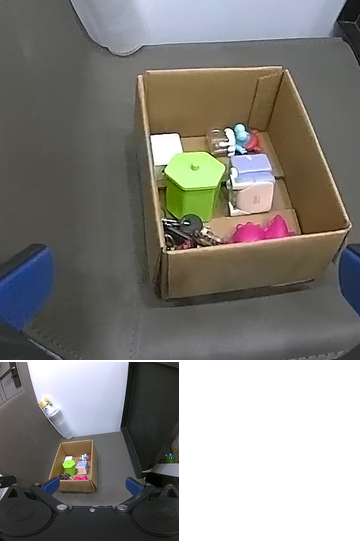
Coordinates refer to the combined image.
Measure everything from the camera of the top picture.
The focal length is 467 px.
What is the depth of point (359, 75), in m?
0.650
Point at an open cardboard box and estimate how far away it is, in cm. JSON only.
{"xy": [320, 159], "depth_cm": 42.6}
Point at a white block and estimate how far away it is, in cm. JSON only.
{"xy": [165, 148], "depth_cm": 49.5}
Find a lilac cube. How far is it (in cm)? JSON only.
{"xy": [251, 185], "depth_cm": 44.8}
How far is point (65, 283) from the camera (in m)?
0.361
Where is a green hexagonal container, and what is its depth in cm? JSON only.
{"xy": [194, 190], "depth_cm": 43.3}
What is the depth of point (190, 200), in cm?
43.9
